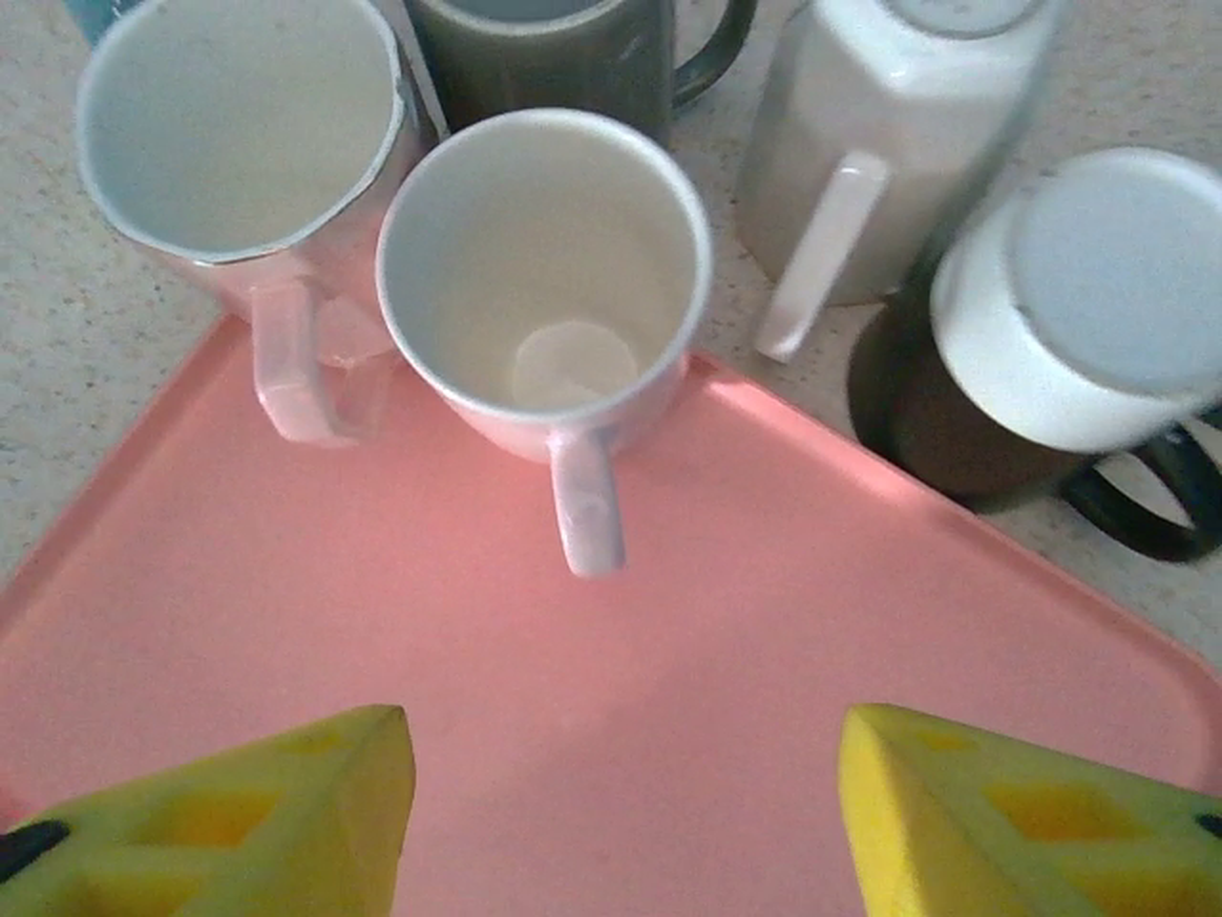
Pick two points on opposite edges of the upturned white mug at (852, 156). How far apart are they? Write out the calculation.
Physical span ≈ 7.2 cm
Edges: (754, 122), (974, 200)
Span in pixels = √((974 − 754)² + (200 − 122)²) = 233 px
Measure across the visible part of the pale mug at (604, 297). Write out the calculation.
Physical span ≈ 7.6 cm
Edges: (456, 414), (706, 218)
Span in pixels = √((706 − 456)² + (414 − 218)²) = 318 px
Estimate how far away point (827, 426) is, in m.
0.26
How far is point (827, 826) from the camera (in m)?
0.24
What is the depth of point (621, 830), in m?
0.24
